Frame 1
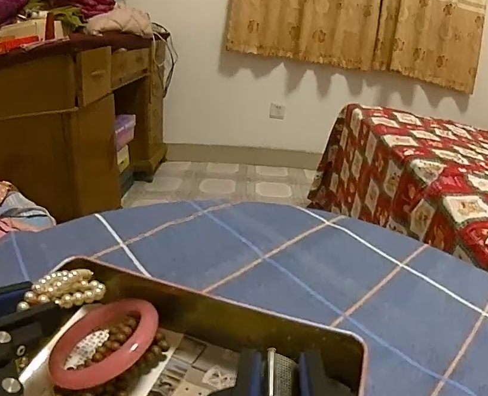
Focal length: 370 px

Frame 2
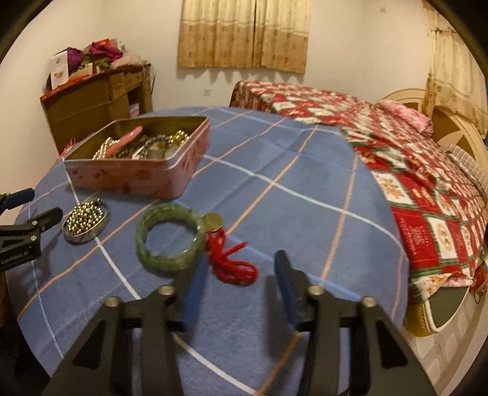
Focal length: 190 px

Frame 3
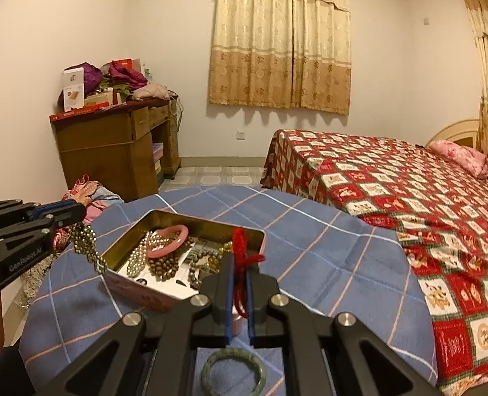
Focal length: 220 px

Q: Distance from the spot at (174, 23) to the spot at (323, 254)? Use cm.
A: 242cm.
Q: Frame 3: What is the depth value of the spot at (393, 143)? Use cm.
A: 141cm.
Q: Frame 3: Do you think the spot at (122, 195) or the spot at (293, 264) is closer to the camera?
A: The spot at (293, 264).
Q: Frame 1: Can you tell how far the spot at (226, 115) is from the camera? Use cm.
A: 220cm.
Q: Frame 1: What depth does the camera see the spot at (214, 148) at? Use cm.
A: 226cm.
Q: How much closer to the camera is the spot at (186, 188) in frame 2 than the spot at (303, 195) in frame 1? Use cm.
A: 171cm.
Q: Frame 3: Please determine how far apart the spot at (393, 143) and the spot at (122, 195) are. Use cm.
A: 202cm.
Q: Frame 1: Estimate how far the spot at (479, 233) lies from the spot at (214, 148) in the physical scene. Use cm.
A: 193cm.
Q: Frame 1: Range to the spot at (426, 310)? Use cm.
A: 26cm.
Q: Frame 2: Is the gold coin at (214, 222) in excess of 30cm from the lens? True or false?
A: False.
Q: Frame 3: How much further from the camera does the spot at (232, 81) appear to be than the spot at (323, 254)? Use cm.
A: 159cm.
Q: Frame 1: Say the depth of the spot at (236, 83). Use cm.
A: 211cm.
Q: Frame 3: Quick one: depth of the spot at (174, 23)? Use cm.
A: 161cm.
